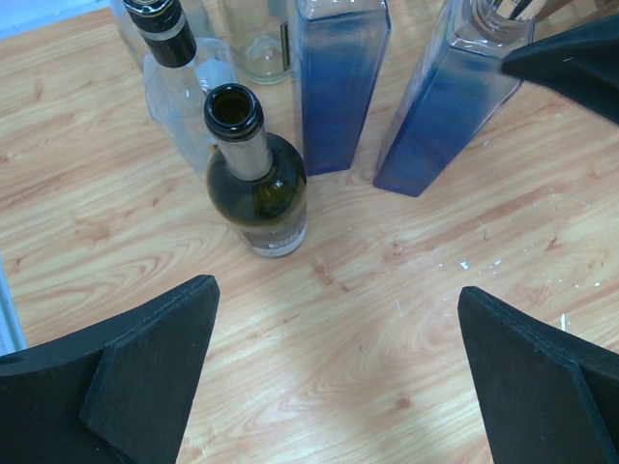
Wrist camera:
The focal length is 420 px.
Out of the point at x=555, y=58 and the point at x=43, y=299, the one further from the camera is the point at x=43, y=299.
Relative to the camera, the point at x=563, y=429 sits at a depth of 7.3 centimeters.
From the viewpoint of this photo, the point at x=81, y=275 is 47.9 centimeters away.
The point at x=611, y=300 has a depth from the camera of 47.4 centimeters.
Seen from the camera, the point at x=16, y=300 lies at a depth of 47.4 centimeters.
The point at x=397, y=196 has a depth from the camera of 49.9 centimeters.
